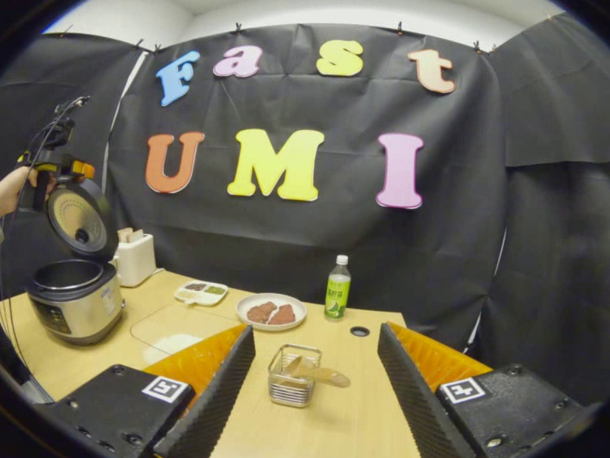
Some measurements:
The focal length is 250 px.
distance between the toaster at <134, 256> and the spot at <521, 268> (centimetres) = 129.4
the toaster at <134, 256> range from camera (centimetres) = 67.7
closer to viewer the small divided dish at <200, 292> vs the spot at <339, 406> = spot at <339, 406>
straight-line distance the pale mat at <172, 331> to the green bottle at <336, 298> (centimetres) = 44.0
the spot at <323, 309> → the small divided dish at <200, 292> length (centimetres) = 39.4
